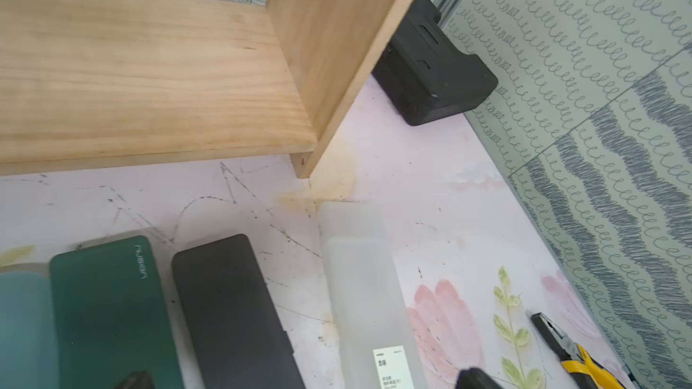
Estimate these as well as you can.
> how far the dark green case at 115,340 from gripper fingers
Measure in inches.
About 7.5 inches
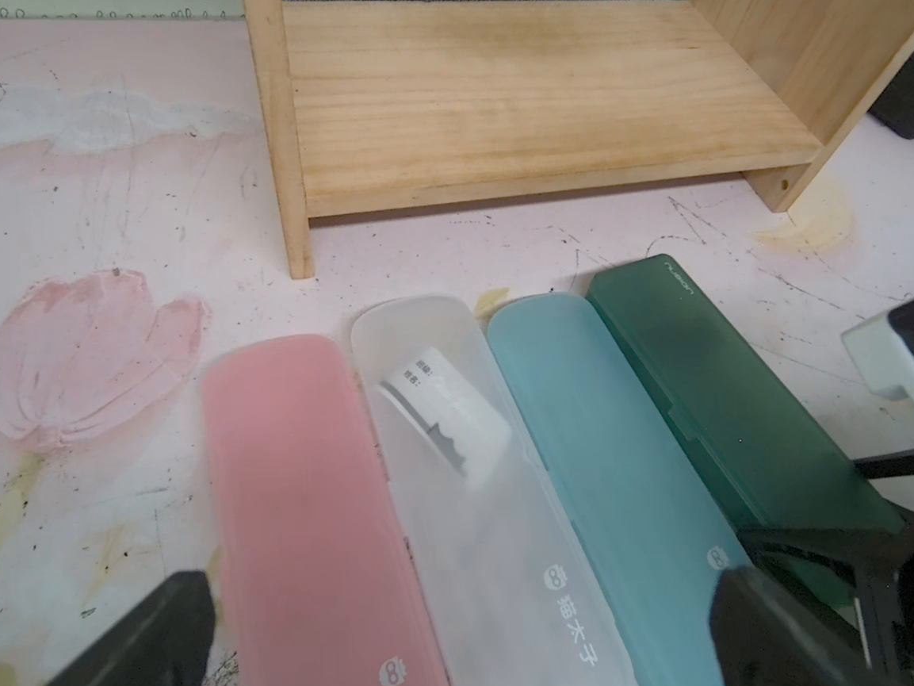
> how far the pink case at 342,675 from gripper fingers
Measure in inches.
About 6.2 inches
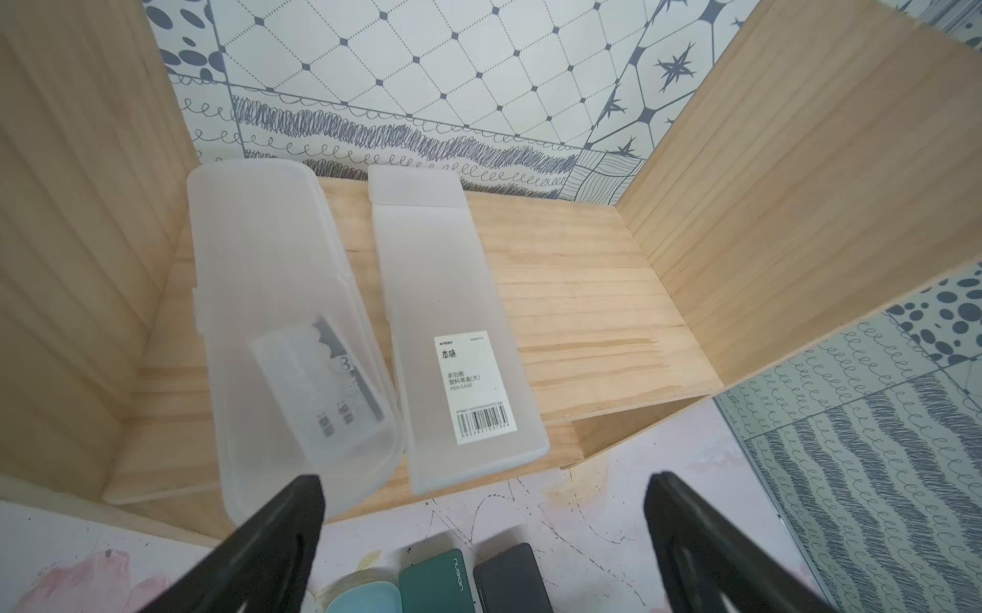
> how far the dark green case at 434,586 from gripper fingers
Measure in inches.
About 13.9 inches
